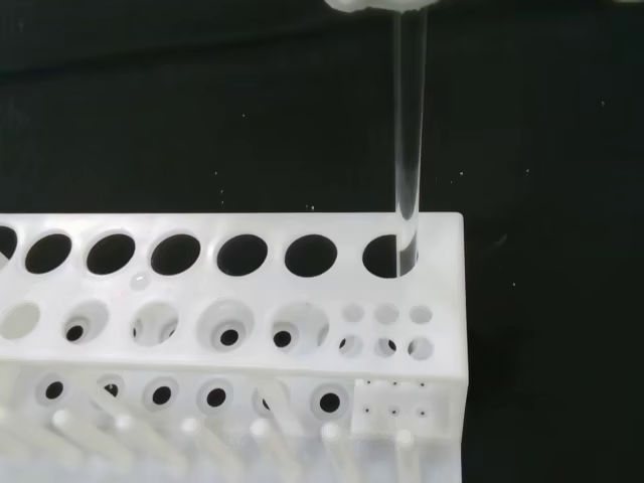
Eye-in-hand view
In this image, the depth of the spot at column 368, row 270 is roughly 25.5 cm.
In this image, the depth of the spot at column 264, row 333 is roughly 23.2 cm.
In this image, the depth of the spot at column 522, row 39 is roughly 43.1 cm.
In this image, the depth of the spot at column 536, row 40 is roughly 42.9 cm.
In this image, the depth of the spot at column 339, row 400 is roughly 30.5 cm.
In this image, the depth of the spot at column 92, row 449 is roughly 28.0 cm.
